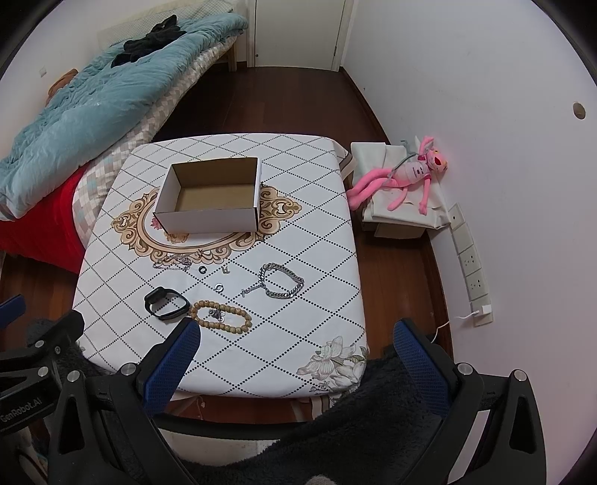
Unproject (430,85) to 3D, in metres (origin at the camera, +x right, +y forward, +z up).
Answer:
(0.572, 0.665, 0.719)

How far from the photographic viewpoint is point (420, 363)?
0.255 ft

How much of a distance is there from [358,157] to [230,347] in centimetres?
85.7

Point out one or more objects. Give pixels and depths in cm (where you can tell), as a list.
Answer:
- thin silver chain [172, 262]
- black wristband [166, 299]: 32.9 cm
- wooden bead bracelet [220, 315]
- chunky silver chain bracelet [282, 281]
- pink plush toy [407, 175]: 78.6 cm

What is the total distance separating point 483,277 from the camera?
556 millimetres

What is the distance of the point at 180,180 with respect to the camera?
411 millimetres

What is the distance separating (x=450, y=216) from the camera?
2.353ft

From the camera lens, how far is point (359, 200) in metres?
0.77

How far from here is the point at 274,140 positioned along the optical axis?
0.51 metres

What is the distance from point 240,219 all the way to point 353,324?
0.24 m

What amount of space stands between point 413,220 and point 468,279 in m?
0.29

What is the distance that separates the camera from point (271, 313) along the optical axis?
0.34 metres

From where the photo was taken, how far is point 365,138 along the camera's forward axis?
4.175ft

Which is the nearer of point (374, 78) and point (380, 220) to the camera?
point (380, 220)

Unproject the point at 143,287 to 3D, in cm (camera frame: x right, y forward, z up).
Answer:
(-26.6, 33.1, -5.9)

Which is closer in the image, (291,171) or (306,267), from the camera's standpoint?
(306,267)

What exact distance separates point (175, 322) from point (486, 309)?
2.590ft

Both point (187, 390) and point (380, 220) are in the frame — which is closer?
point (187, 390)
